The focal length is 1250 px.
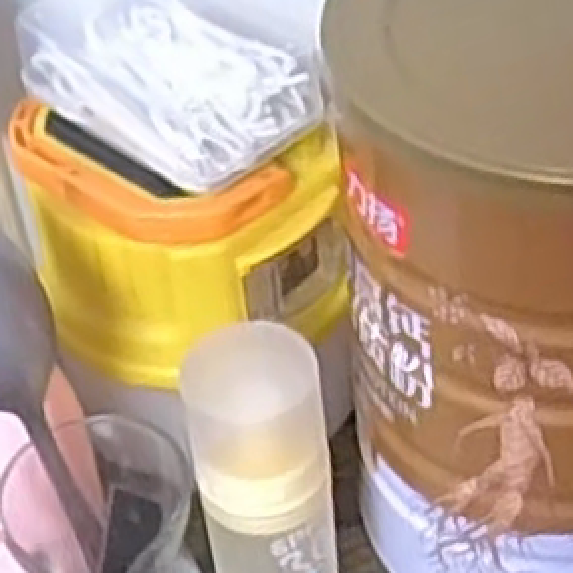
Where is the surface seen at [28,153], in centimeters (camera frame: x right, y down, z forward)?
(-7.6, -3.9, 37.5)

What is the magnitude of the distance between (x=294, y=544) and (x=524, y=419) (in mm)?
69

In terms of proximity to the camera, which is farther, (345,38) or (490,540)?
(490,540)

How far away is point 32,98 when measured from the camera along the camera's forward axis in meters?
0.39

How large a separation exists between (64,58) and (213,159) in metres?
0.06

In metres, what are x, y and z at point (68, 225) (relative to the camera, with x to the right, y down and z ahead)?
(-0.064, -0.018, 0.373)

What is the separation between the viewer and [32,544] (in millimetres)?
338

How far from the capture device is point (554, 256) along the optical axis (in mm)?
297

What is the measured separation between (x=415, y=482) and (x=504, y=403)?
56 mm

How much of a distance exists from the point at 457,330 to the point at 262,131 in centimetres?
9.1

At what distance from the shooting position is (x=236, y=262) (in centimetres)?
36.6

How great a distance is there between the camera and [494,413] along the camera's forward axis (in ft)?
1.04

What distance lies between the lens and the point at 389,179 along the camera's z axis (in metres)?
0.30

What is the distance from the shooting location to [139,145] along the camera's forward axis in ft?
1.18

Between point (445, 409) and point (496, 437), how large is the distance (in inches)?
0.61

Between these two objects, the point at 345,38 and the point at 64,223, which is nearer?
the point at 345,38

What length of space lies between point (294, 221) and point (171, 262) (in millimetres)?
40

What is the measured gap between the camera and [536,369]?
11.77 inches

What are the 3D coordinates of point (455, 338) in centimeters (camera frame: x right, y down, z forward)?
(4.2, 1.3, 30.6)

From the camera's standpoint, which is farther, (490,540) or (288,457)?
(490,540)

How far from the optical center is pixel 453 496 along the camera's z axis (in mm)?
349
